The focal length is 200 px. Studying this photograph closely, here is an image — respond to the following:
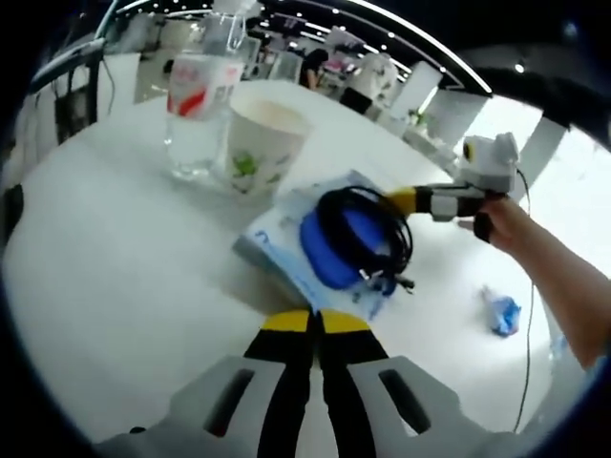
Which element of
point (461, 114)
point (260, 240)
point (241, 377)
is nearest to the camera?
point (241, 377)

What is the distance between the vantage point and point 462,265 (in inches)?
11.26

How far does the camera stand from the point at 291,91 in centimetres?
63.9

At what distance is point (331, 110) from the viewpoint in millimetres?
636

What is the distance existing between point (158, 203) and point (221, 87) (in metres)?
0.106

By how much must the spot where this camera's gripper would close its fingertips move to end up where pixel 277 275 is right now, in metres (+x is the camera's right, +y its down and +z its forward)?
(-0.021, -0.017, 0.003)

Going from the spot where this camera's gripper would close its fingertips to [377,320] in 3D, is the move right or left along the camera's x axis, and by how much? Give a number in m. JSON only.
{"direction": "right", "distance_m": 0.056}

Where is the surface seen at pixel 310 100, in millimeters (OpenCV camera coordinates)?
(-9, -433, 621)

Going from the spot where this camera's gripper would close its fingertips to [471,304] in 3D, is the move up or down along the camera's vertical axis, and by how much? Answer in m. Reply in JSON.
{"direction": "down", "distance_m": 0.074}

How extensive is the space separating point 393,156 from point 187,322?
586 millimetres

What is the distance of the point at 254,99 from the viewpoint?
144 mm

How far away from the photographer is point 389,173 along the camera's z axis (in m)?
0.403

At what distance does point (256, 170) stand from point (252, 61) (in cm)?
266.3

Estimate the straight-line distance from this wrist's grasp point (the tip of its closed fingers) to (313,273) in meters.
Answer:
0.022

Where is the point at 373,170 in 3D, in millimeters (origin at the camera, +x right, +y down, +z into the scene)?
(117, -103, 370)

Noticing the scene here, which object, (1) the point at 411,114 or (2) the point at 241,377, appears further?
(1) the point at 411,114

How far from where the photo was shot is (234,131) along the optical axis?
0.125 metres

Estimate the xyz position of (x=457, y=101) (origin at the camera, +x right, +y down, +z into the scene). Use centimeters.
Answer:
(359.6, -303.3, 338.1)

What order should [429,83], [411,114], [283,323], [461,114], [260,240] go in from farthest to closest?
1. [429,83]
2. [461,114]
3. [411,114]
4. [260,240]
5. [283,323]

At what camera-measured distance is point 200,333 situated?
0.091 m

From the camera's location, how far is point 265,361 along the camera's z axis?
2.46 inches

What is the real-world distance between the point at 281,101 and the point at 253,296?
510 mm

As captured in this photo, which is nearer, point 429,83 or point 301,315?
point 301,315

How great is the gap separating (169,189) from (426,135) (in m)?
3.512

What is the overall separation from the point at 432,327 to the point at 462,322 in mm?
77

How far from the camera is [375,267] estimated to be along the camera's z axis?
0.153 meters

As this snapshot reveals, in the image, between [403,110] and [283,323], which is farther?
[403,110]
